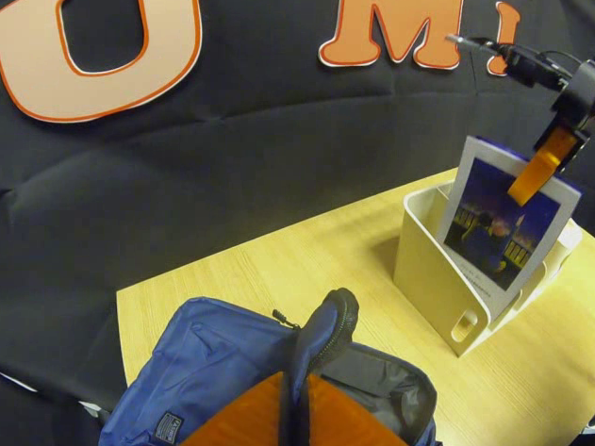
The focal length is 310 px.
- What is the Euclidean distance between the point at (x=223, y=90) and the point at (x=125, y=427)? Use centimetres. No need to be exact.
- Approx. 58 cm.
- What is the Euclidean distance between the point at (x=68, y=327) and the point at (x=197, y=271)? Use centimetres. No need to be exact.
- Approx. 31 cm.
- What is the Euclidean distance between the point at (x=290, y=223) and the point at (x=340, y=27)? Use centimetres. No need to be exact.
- Approx. 46 cm.
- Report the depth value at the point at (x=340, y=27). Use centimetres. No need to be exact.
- Approx. 37 cm.
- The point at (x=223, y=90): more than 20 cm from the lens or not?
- Yes.
